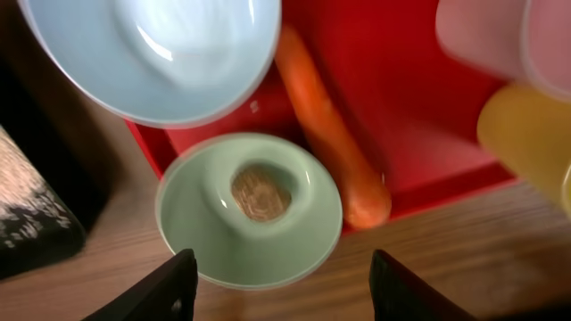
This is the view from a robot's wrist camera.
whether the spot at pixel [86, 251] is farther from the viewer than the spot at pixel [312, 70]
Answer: yes
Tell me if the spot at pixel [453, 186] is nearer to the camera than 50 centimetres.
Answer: yes
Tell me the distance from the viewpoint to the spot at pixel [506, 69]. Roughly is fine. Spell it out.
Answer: thirteen centimetres
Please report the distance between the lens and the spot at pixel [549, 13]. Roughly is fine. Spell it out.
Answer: eleven centimetres
